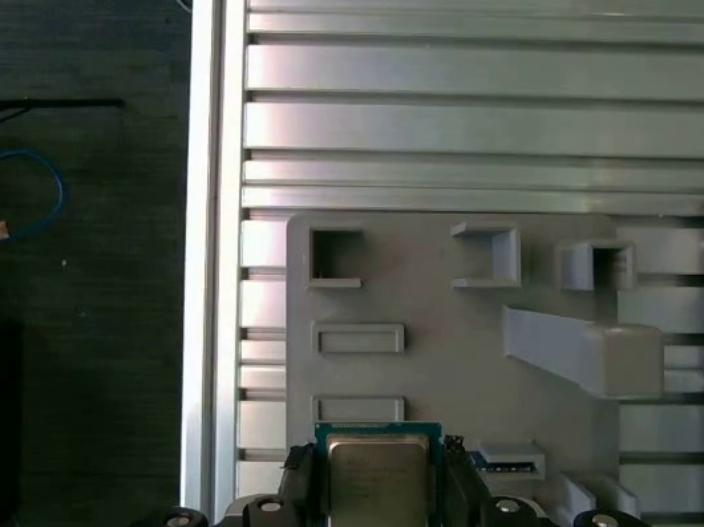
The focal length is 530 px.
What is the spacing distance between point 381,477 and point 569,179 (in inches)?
10.87

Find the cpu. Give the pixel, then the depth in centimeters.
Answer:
[377, 483], 14.7 centimeters

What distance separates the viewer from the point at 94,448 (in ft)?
3.87

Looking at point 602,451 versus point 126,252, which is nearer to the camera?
point 602,451

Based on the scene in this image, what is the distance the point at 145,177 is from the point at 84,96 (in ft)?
0.80

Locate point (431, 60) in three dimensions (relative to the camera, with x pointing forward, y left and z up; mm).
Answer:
(355, -54, 138)

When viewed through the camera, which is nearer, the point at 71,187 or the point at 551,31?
the point at 551,31

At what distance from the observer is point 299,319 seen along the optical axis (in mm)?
342

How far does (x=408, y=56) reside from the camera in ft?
1.17

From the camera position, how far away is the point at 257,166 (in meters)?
0.35

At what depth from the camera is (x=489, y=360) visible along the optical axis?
1.128 feet

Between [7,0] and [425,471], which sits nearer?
[425,471]

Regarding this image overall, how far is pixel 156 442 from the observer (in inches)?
46.47

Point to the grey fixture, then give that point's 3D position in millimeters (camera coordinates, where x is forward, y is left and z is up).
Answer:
(454,332), at (344, -67, -45)

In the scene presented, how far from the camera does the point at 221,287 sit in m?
0.35

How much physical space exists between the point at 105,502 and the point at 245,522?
1294mm

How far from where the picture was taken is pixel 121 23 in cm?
121.9

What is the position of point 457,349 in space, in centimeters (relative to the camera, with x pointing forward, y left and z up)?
(34.3, -6.9, -5.6)

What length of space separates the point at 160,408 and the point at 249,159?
0.99m
